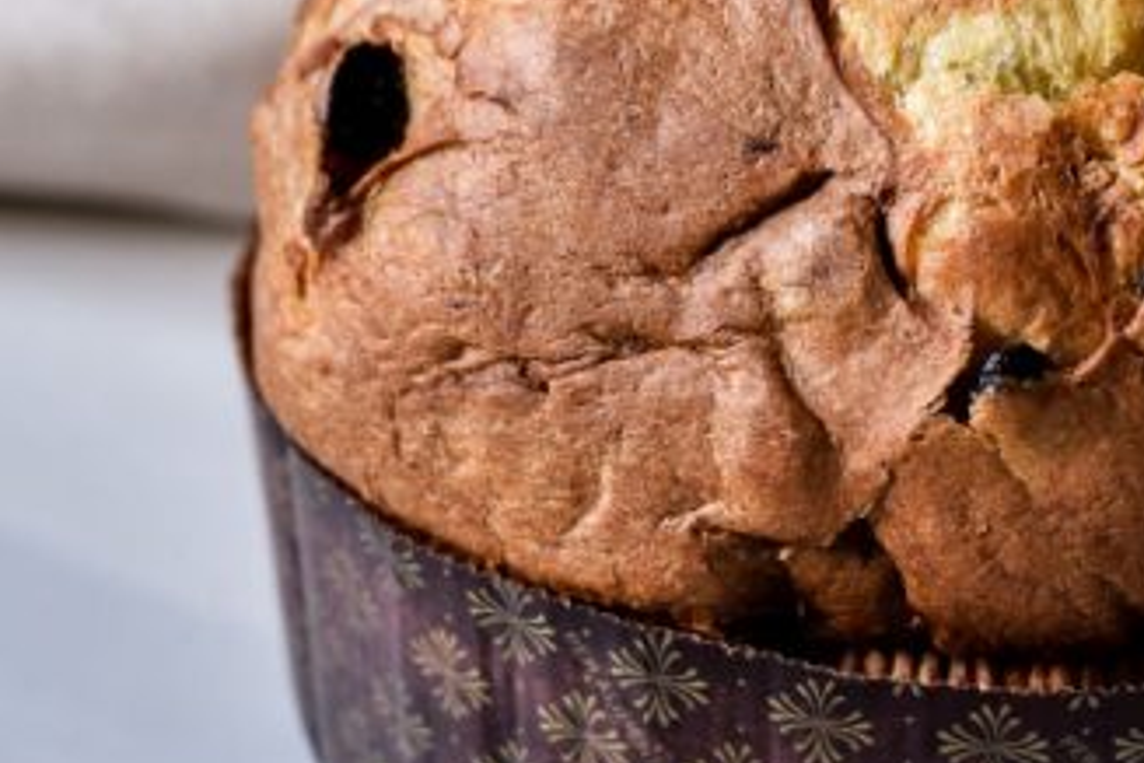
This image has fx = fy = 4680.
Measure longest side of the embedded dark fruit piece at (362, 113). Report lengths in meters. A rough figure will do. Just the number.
0.02
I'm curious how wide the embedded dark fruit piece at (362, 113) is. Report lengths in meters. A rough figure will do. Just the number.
0.01
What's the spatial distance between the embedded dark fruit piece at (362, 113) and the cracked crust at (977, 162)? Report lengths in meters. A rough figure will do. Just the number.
0.08
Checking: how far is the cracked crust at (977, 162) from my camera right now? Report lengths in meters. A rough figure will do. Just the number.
0.57
